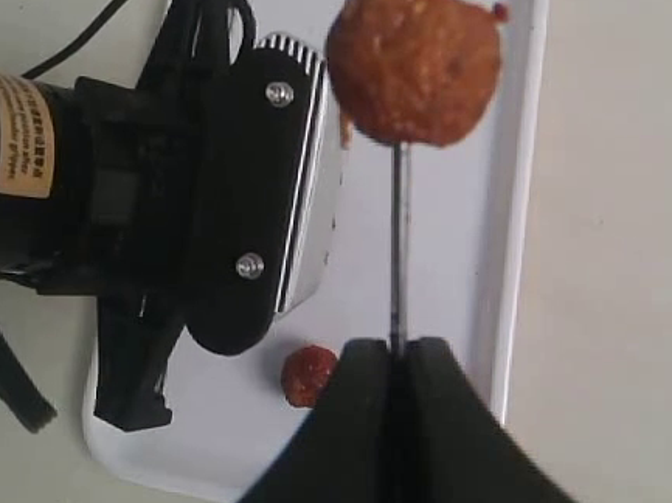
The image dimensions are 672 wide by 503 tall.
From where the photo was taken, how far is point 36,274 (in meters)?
0.202

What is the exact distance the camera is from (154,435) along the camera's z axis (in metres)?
0.369

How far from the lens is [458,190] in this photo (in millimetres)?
330

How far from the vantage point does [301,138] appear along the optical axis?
18.3 cm

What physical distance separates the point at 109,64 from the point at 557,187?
0.810 feet

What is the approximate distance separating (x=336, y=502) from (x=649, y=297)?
25.2cm

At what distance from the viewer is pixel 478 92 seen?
0.095 meters

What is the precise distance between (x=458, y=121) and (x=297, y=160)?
92 mm

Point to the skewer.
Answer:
(394, 244)

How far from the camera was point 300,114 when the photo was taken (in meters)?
0.183

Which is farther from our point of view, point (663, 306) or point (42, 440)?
point (42, 440)

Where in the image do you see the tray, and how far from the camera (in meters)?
(516, 151), 0.321 meters

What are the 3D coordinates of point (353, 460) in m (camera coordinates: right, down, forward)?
(0.002, 0.022, 0.084)

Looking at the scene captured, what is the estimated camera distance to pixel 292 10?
1.225ft

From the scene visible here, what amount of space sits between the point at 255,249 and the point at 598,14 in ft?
0.695

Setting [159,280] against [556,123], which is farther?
[556,123]

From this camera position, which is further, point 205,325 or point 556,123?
point 556,123

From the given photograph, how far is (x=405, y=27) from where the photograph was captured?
3.62 inches

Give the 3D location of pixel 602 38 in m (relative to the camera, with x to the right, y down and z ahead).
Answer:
(0.114, -0.091, 0.316)
